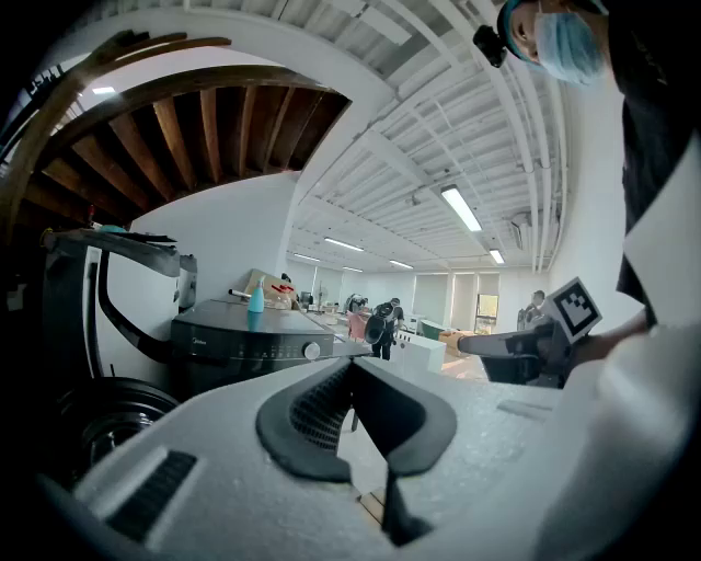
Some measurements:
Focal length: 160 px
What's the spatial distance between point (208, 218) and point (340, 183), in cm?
184.7 centimetres
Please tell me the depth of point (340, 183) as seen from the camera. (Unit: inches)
92.7 inches
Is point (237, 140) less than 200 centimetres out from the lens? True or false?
true
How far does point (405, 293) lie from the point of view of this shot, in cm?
562.7 centimetres
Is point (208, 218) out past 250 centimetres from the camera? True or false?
false
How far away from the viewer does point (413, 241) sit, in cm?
412.4 centimetres
